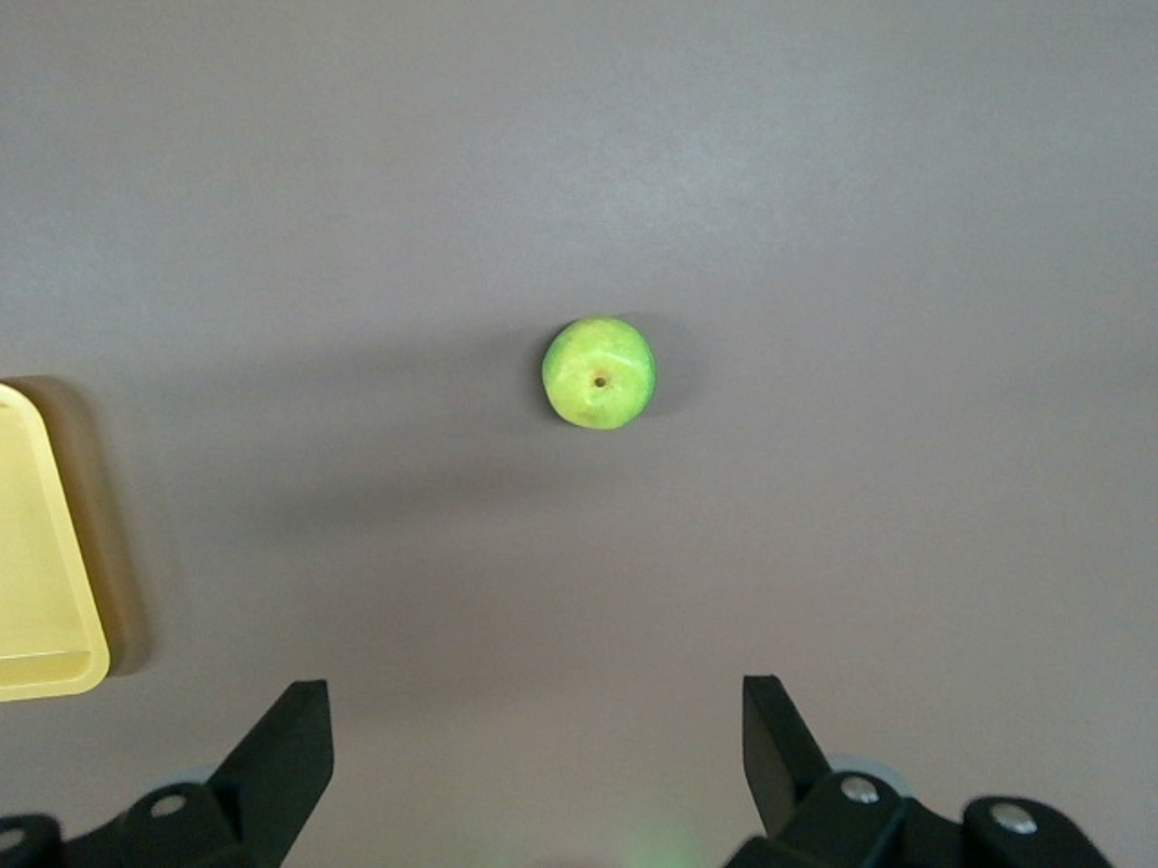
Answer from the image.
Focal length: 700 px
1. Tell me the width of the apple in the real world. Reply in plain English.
From the image, the width of the apple is estimated at 3.1 in.
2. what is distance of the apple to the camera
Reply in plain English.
In this image, the depth of the apple is roughly 19.0 in.
